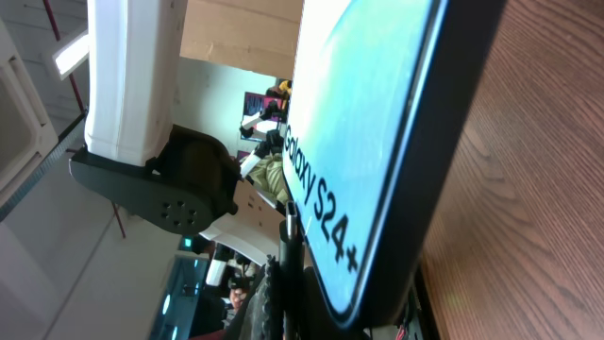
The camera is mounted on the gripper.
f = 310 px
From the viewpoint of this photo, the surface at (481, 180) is 383mm away.
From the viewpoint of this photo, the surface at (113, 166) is 252mm away.
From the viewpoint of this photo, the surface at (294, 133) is 94mm away.
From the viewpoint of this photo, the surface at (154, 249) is 4419mm away.
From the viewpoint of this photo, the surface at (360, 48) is 51mm away.
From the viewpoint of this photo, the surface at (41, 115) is 2647mm away.
